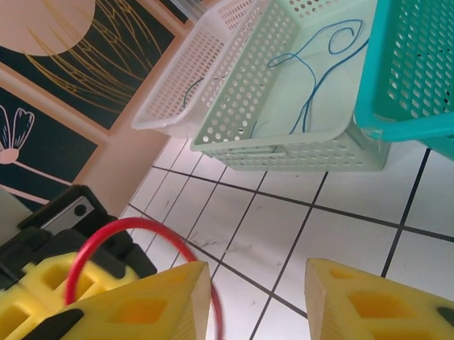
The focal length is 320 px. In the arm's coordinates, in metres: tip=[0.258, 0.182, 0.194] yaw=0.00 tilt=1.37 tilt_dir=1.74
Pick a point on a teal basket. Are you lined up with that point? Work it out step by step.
Teal basket: pixel (429, 76)
Where the gripper would land if lowered vertically: below the picture
Gap right in the picture: about 0.087 m
Gap up in the picture: about 0.199 m
Picture right, in the arm's axes = (cos(yaw), sin(yaw)) = (cos(0.00), sin(0.00)) = (1.000, 0.000)
Picture up, in the arm's axes = (-sin(yaw), cos(yaw)) = (0.000, 1.000)
Move = gap right * picture right + gap up * picture up = 0.087 * (1.000, 0.000) + 0.199 * (0.000, 1.000) = (0.087, 0.199) m
Goal = tip + move = (0.258, 0.182) + (0.087, 0.199) = (0.345, 0.381) m
Distance to move = sqrt(0.087^2 + 0.199^2) = 0.217 m
Lined up (within 0.02 m)? 0.217 >= 0.02, so no
